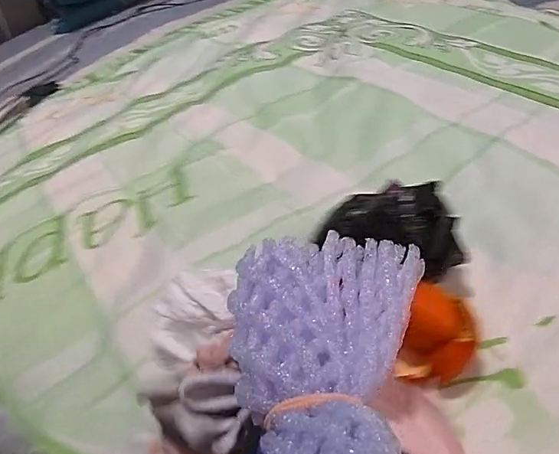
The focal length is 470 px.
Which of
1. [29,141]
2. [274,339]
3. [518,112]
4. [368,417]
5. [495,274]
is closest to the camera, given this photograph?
[368,417]

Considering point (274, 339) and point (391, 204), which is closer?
point (274, 339)

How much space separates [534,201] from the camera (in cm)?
28.6

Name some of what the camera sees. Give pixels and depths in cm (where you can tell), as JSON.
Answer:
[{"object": "purple foam net", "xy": [326, 382]}, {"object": "orange peel", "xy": [437, 331], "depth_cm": 19.3}]

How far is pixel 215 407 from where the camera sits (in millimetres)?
145

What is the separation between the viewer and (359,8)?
705mm

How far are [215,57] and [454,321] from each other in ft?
1.76

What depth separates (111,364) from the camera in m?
0.24

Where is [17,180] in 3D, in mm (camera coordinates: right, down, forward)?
(-285, -63, 460)

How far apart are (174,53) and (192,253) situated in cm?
49.2

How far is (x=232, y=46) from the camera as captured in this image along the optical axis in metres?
0.65

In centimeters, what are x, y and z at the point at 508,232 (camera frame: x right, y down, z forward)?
(14.1, -0.1, 26.9)

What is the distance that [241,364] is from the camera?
127mm

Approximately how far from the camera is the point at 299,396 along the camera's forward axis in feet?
0.36

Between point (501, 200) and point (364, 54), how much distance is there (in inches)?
12.15

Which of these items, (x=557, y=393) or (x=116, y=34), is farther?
(x=116, y=34)

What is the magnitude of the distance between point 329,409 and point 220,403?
55 mm

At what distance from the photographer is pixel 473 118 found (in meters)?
0.38
